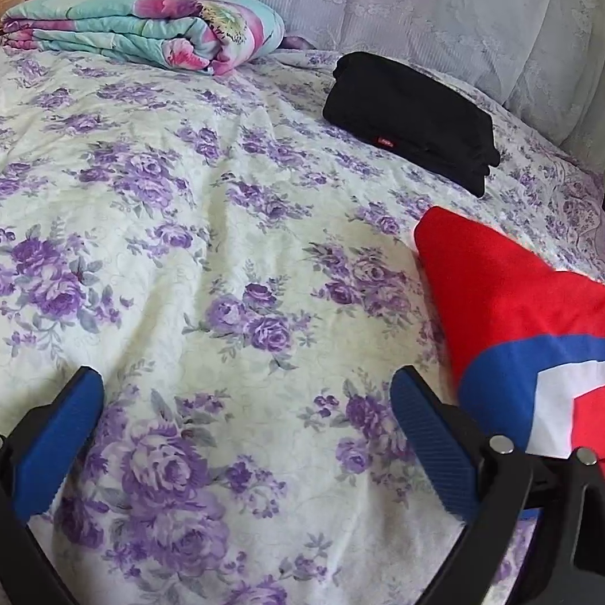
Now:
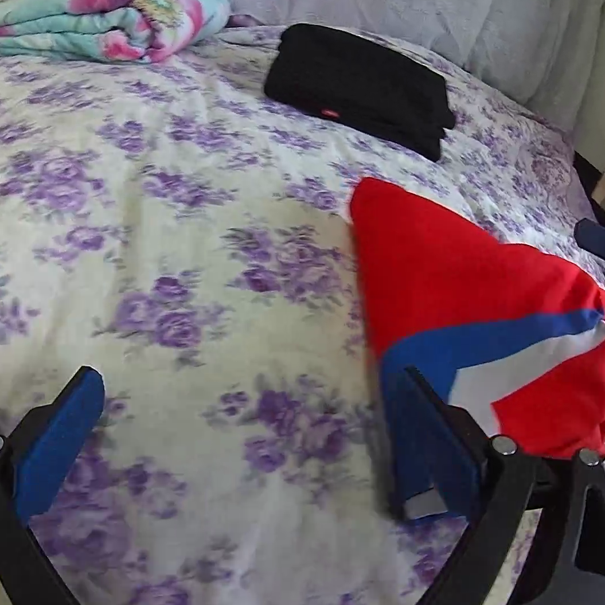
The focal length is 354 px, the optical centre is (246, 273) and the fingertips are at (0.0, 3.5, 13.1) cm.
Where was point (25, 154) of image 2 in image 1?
[106, 144]
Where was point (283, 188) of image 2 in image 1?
[352, 210]
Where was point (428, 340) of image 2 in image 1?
[497, 355]
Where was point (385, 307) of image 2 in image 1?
[460, 323]
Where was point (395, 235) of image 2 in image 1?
[463, 258]
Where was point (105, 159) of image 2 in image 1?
[186, 161]
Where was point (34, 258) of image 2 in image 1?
[127, 247]
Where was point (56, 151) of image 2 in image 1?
[139, 146]
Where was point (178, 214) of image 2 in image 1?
[261, 224]
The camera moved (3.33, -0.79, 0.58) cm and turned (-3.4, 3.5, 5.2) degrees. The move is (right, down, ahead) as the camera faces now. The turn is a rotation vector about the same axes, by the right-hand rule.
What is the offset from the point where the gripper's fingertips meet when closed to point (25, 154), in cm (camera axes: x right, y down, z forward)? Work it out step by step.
In image 1: (106, 144)
Lens distortion: too large to triangulate
Depth by eye: about 18.8 cm
Right of the camera: about -14.4 cm
Down from the camera: about -7.7 cm
From the fingertips = (right, down, depth) - fingertips = (-14.4, -7.7, 18.8) - (0.0, 3.5, 13.1) = (-14.4, -11.2, 5.7) cm
Between the fingers? no
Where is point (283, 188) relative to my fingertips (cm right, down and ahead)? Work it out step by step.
In image 1: (352, 210)
Lens distortion: too large to triangulate
Depth by eye: about 25.9 cm
Right of the camera = (x - centre x) * depth / focal length = (283 - 246) * 25.9 / 354 = 2.7 cm
Down from the camera = (y - centre y) * depth / focal length = (188 - 273) * 25.9 / 354 = -6.2 cm
From the fingertips = (right, down, depth) - fingertips = (2.7, -6.2, 25.9) - (0.0, 3.5, 13.1) = (2.7, -9.7, 12.8) cm
Between the fingers? no
